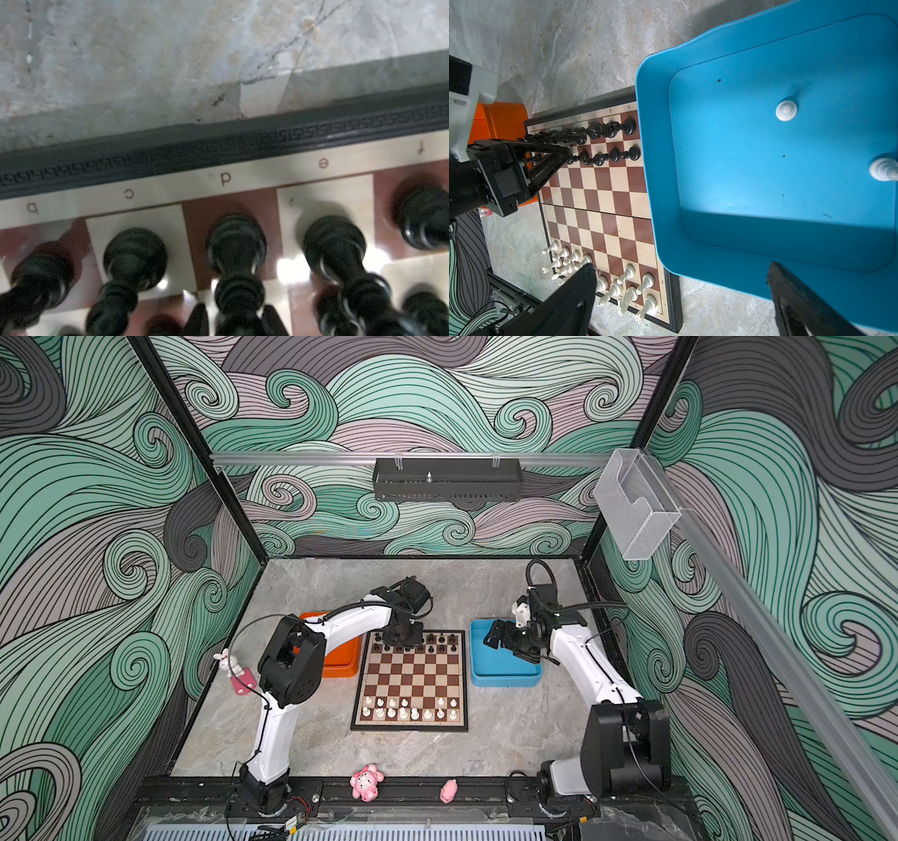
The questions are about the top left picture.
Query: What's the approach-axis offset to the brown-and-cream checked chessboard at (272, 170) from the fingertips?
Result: 1.8 cm.
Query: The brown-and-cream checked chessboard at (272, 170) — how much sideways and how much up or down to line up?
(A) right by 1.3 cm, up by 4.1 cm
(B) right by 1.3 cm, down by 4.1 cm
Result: A
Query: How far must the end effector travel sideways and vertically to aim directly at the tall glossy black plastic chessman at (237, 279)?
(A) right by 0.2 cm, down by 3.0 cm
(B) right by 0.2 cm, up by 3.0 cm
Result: B
